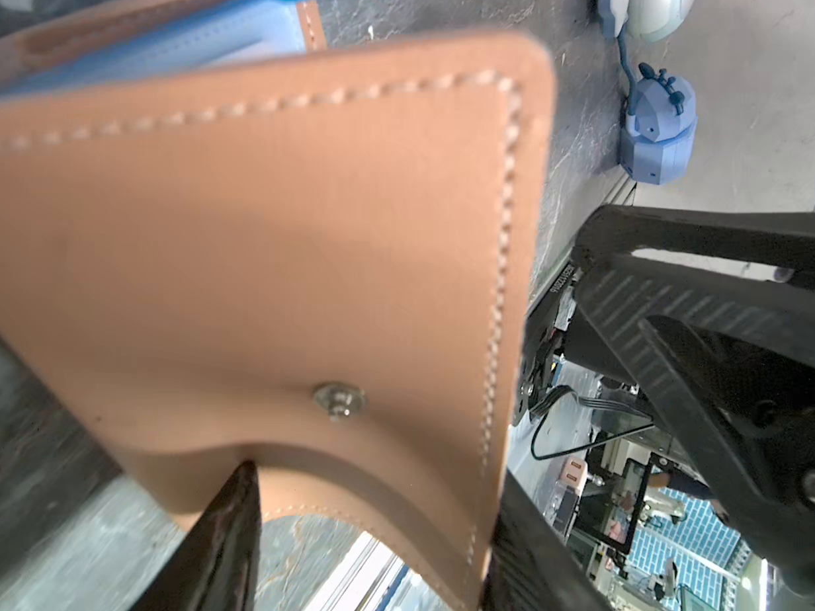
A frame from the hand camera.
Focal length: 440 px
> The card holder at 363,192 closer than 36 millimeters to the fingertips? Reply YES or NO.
NO.
